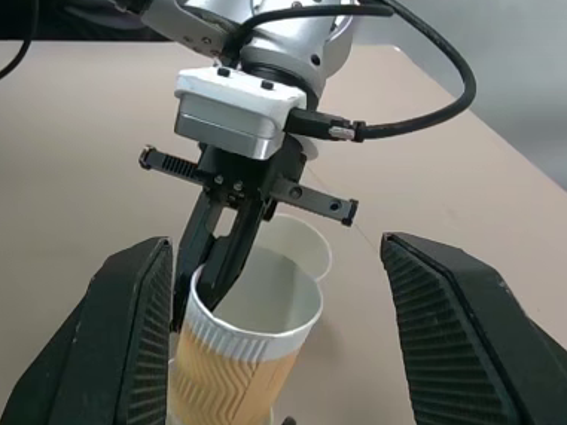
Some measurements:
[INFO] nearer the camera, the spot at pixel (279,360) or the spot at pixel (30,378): The spot at pixel (30,378).
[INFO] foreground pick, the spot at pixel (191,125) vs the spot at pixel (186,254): The spot at pixel (191,125).
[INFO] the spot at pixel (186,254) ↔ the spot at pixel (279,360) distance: 6.9 centimetres.
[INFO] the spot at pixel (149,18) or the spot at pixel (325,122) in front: The spot at pixel (325,122).
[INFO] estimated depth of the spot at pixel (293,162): 30.8 centimetres.
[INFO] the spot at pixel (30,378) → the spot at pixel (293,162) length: 24.8 centimetres.
